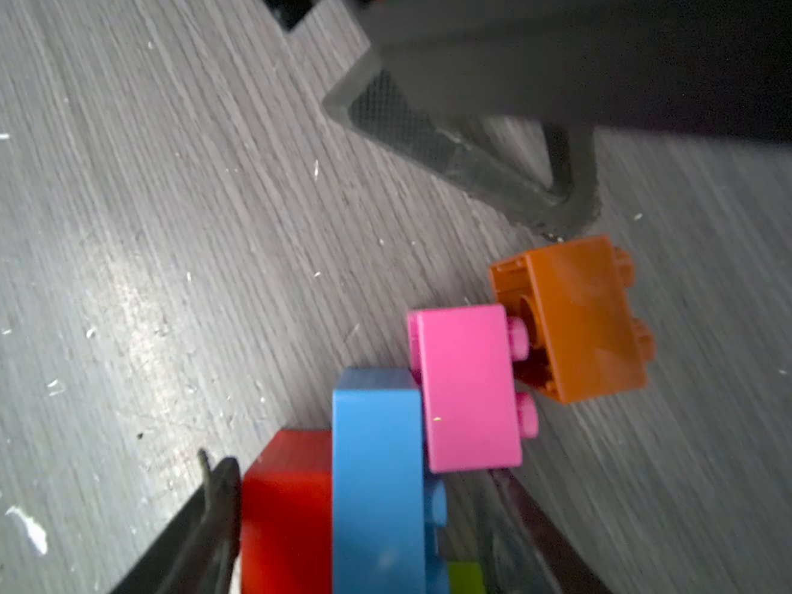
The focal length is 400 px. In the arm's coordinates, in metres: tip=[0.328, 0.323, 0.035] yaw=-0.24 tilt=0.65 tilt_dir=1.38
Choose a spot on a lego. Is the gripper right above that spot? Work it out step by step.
Lego: pixel (461, 387)
Going straight down, the gripper lands at: (377, 476)
Error right in the image ≈ 0.017 m
Error up in the image ≈ 0.022 m
Image right, in the arm's axes = (cos(yaw), sin(yaw)) = (cos(-0.24), sin(-0.24)) = (0.971, -0.238)
Image up, in the arm's axes = (-sin(yaw), cos(yaw)) = (0.238, 0.971)
Move = error right × image right + error up × image up = 0.017 × (0.971, -0.238) + 0.022 × (0.238, 0.971) = (0.022, 0.017) m
New position = tip + move = (0.328, 0.323) + (0.022, 0.017) = (0.350, 0.340) m
Distance to move = √(0.022² + 0.017²) = 0.028 m
Lined up (within 0.02 m)? 0.028 ≥ 0.02, so no
